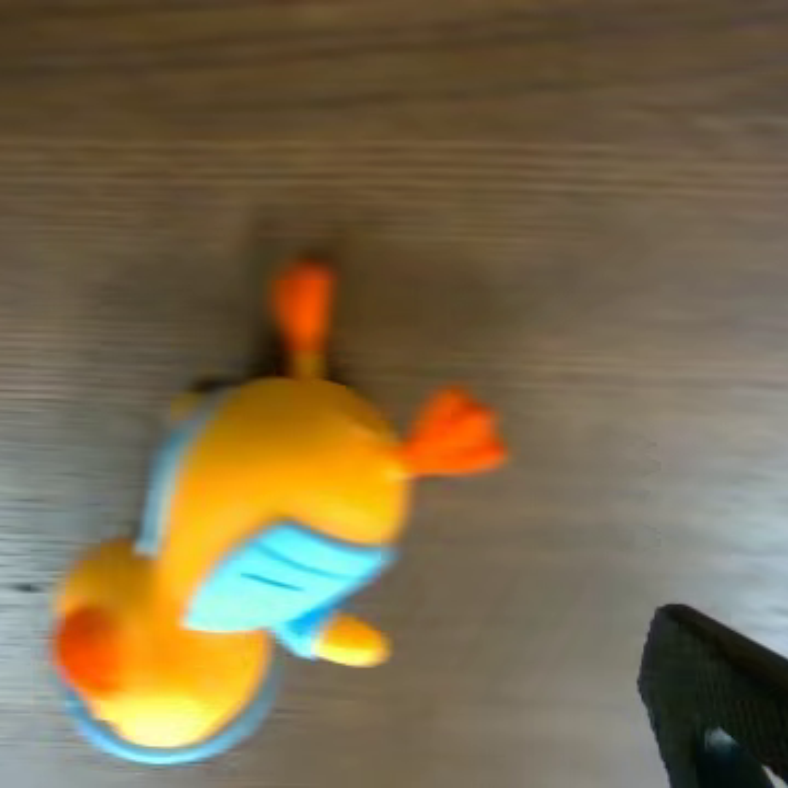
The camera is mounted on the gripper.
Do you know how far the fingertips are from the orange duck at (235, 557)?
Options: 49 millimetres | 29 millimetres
49 millimetres
